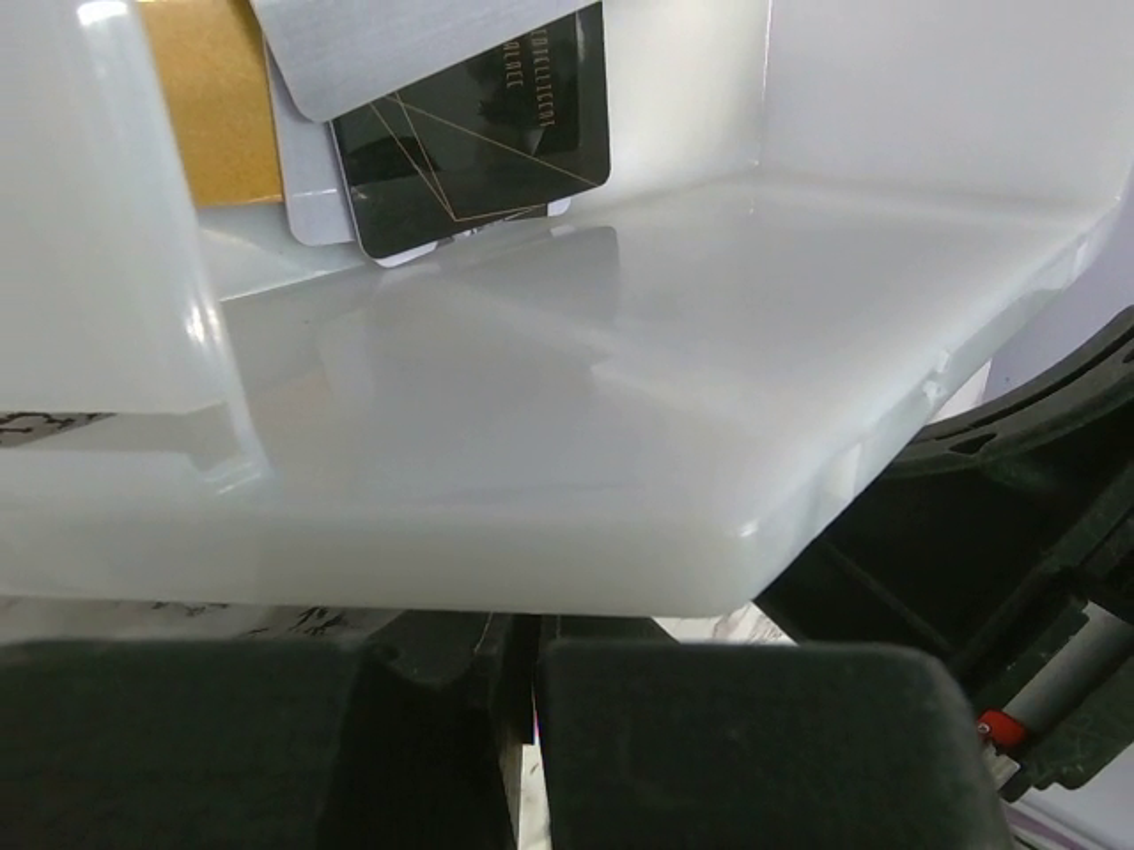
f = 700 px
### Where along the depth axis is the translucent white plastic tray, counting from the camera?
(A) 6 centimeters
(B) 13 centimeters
(A) 6 centimeters

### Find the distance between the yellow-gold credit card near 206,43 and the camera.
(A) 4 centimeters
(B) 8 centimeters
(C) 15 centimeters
(B) 8 centimeters

